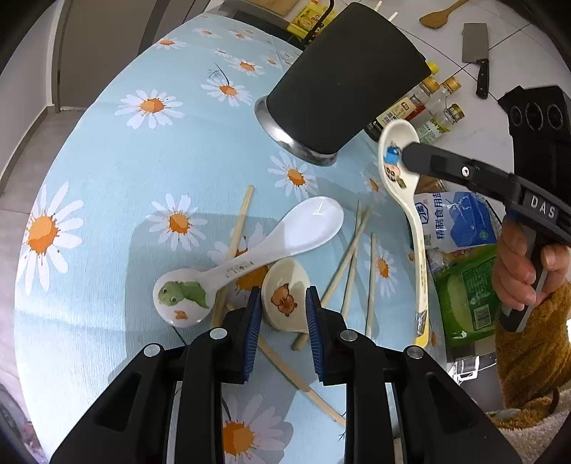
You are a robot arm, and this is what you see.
Operator: Give me the range from the camera to the surface at (x=233, y=91).
Robot: 206 mm or so.
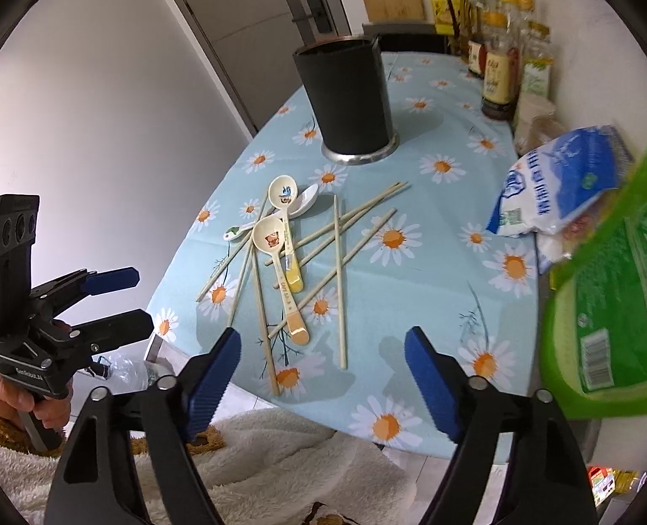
Operator: Give me the range from the camera to the surface at (x=276, y=266).
Robot: 275 mm or so.
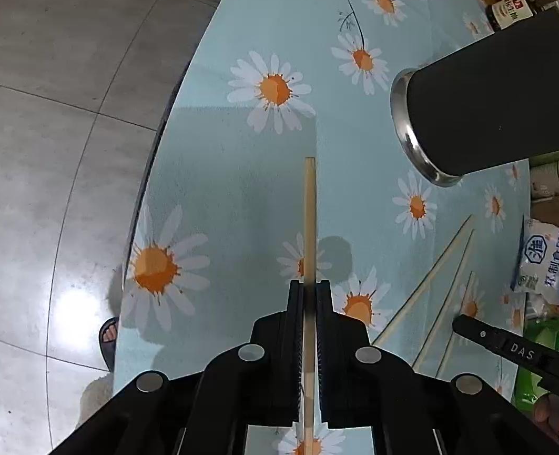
Operator: Give me the range from the camera to the surface at (x=465, y=231).
Robot: 285 mm or so.
